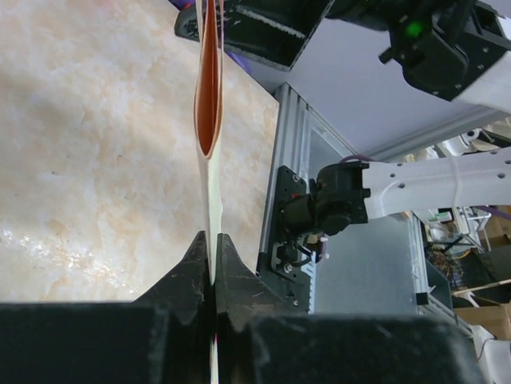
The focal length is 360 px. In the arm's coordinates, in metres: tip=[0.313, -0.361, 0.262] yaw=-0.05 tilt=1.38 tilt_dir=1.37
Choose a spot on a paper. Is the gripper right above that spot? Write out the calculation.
Paper: pixel (208, 89)
Spot straight below the gripper: (51, 311)
Offset right in the picture: about -0.041 m (measured parallel to the ground, though from here the point appears right of the landing spot)
Offset up in the picture: about 0.021 m
Picture right, in the arm's axes = (cos(yaw), sin(yaw)) = (cos(-0.05), sin(-0.05)) = (0.999, -0.050)
Picture up, in the arm's axes = (-sin(yaw), cos(yaw)) = (0.050, 0.999)
Move = offset right * picture right + offset up * picture up = -0.041 * (0.999, -0.050) + 0.021 * (0.050, 0.999) = (-0.040, 0.023) m
New position = tip + move = (0.313, -0.361) + (-0.040, 0.023) = (0.273, -0.338) m
Distance to move = sqrt((-0.040)^2 + 0.023^2) = 0.046 m
Lined up (within 0.02 m)? 0.046 >= 0.02, so no
